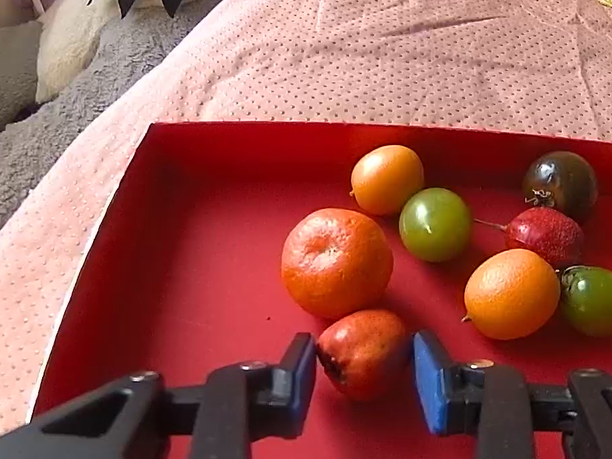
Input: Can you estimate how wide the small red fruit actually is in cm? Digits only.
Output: 3.1
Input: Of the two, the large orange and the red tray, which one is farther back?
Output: red tray
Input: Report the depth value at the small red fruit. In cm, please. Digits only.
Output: 15.3
